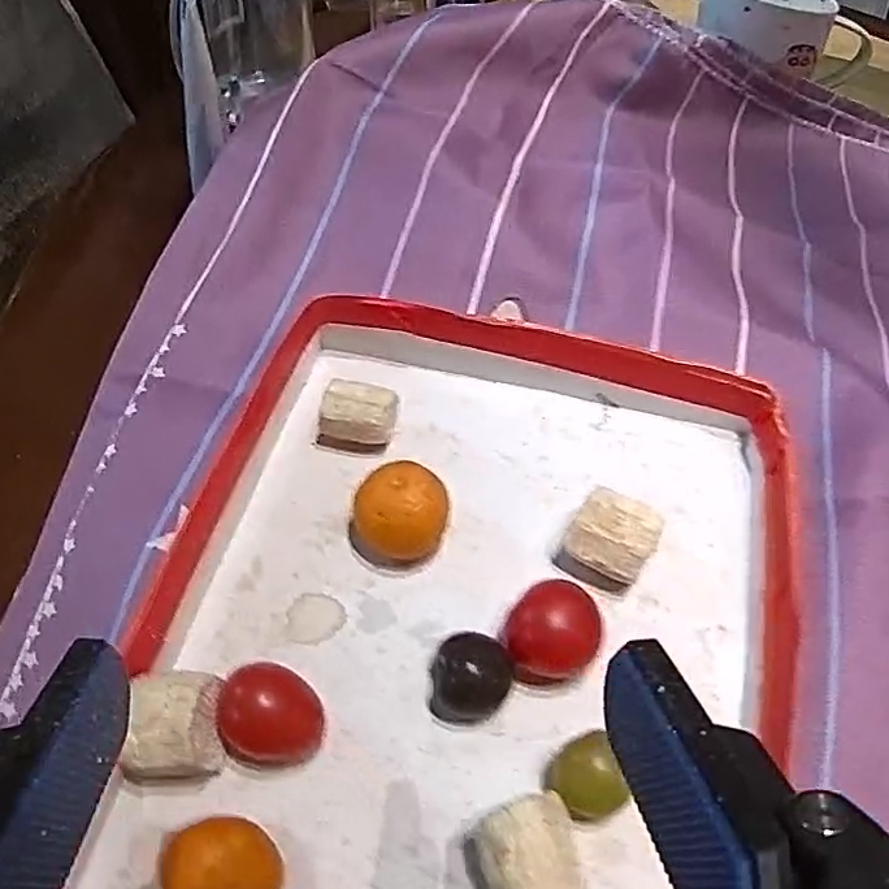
[request] After rotating the frame by 180°, which direction from the dark round fruit located at (x=469, y=675), right or left, would you look to find the small orange located at (x=224, y=874)?
[reply] Right.
[request] Suppose the red tomato located at (x=555, y=621) and the small orange located at (x=224, y=874) trade spots. Would the red tomato located at (x=555, y=621) then be the one farther left in the image?
[reply] Yes.
